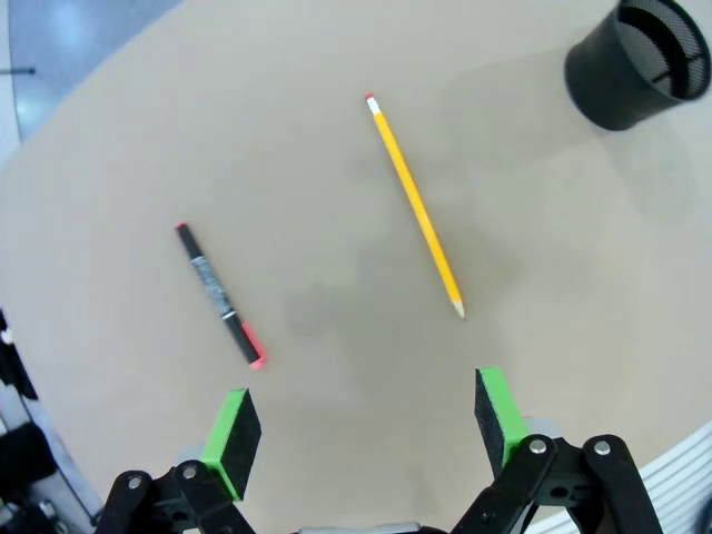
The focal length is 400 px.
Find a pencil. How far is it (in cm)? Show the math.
Pixel: (412, 191)
Opposite edges: (369, 93), (464, 317)
Size in pixels = √((464 − 369)² + (317 − 93)²) = 243 px
Physical size ≈ 18.7 cm
Distance from the camera = focal length × physical size / size in pixels = 400 × 18.7 / 243 = 30.8 cm
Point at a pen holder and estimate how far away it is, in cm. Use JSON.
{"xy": [639, 33], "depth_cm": 21.2}
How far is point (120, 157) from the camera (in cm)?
32.2
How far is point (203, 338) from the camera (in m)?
0.331
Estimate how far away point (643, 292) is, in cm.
28.4
